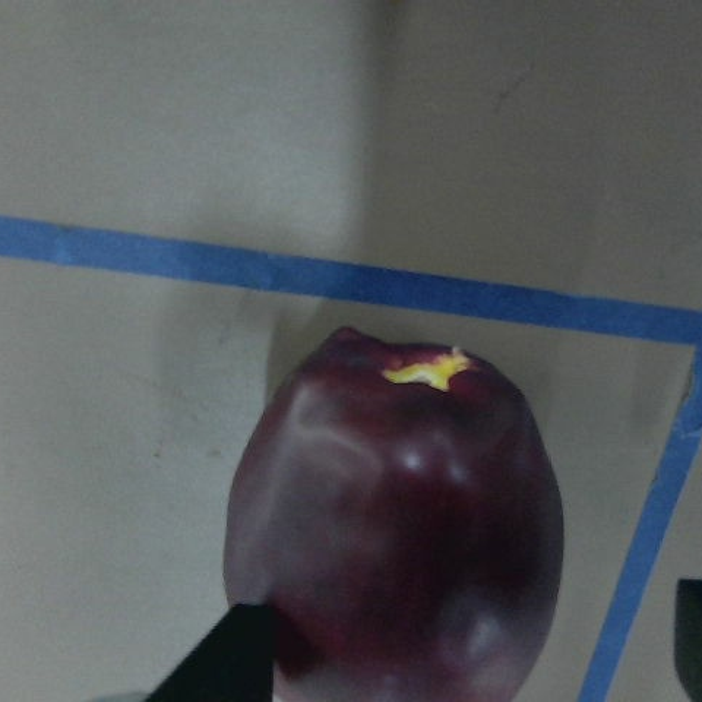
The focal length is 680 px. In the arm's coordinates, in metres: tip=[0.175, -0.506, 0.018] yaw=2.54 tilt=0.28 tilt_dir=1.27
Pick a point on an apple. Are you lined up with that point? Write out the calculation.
Apple: pixel (397, 519)
Spot straight below the gripper: (464, 596)
Gap right in the picture ≈ -0.016 m
Gap up in the picture ≈ 0.035 m
Picture right, in the arm's axes = (cos(yaw), sin(yaw)) = (cos(2.54), sin(2.54)) = (-0.824, 0.566)
Picture up, in the arm's axes = (-sin(yaw), cos(yaw)) = (-0.566, -0.824)
Move = gap right × picture right + gap up × picture up = -0.016 × (-0.824, 0.566) + 0.035 × (-0.566, -0.824) = (-0.007, -0.038) m
Target = tip + move = (0.175, -0.506) + (-0.007, -0.038) = (0.168, -0.544) m
Length of the move = √((-0.007)² + (-0.038)²) = 0.039 m
Lined up (within 0.02 m)? 0.039 ≥ 0.02, so no
